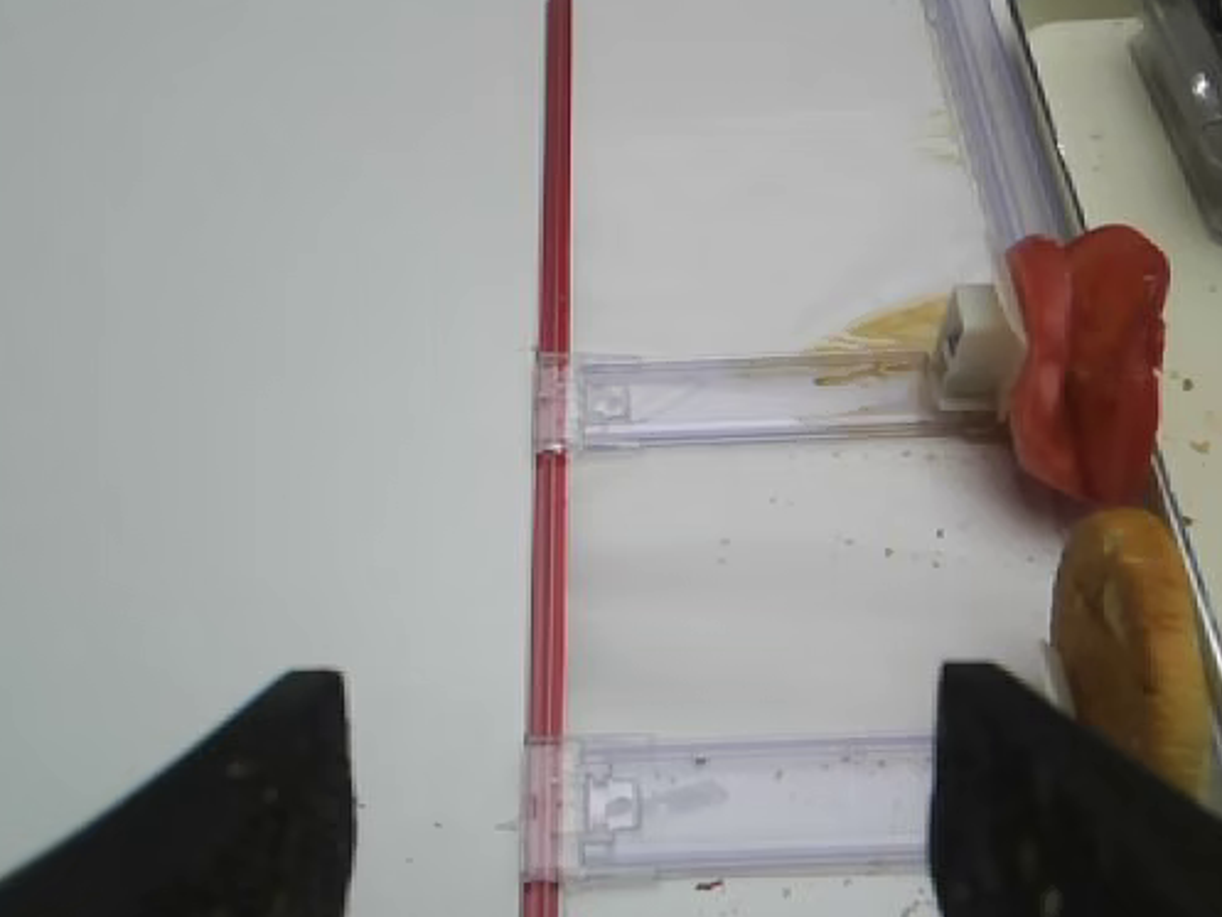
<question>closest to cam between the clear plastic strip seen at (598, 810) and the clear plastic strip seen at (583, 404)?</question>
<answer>clear plastic strip seen at (598, 810)</answer>
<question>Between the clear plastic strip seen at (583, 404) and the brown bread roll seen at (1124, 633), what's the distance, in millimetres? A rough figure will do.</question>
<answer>199</answer>
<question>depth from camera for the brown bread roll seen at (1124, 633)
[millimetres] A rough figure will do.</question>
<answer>269</answer>
